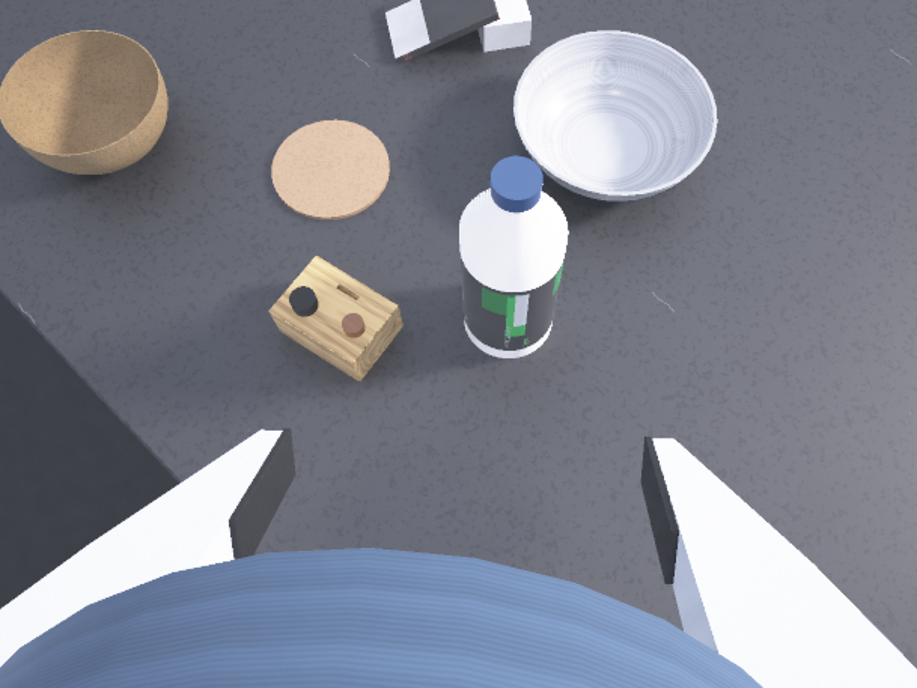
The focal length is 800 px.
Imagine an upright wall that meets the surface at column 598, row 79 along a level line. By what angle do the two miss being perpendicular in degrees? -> 44
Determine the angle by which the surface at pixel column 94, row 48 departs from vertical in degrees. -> 10
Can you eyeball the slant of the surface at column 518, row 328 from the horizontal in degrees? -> 90
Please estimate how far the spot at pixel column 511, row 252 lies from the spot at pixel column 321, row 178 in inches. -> 10
